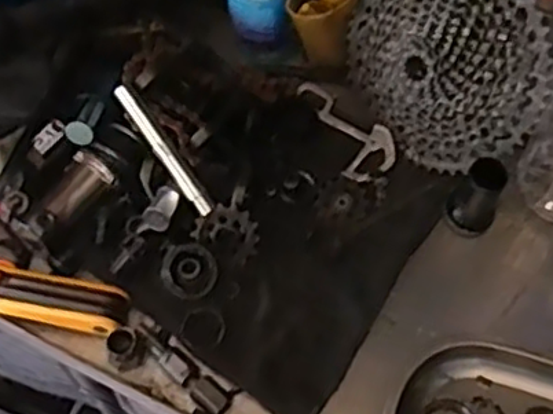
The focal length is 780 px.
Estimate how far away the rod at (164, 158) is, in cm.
65.4
